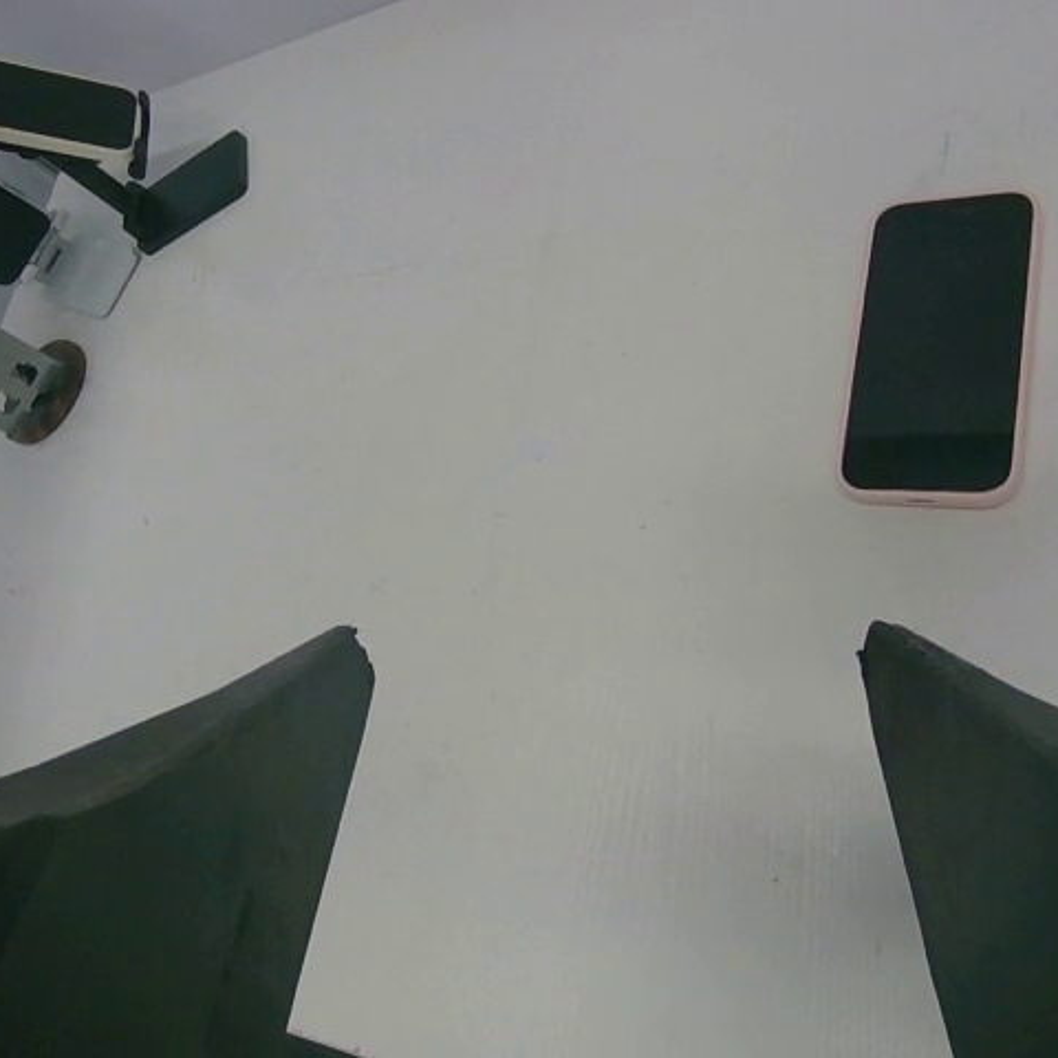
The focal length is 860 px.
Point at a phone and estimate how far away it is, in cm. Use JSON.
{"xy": [937, 408], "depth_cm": 36.8}
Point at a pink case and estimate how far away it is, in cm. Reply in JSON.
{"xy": [977, 501], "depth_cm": 35.3}
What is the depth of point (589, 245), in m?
0.497
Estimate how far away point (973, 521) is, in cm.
35.6
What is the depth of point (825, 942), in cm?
33.0
